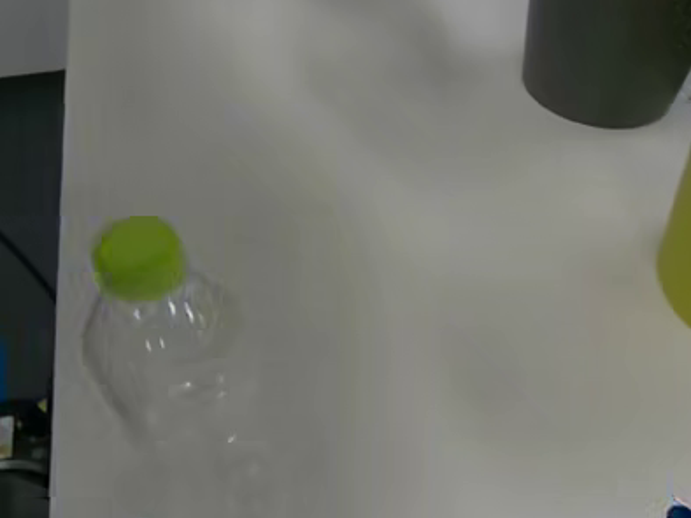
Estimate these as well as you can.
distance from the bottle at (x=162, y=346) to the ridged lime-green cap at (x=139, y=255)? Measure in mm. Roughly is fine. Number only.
37
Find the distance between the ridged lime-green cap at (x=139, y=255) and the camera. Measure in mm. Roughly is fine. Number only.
243
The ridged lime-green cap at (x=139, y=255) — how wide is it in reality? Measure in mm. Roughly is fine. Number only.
31
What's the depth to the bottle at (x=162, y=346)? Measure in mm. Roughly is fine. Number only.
260
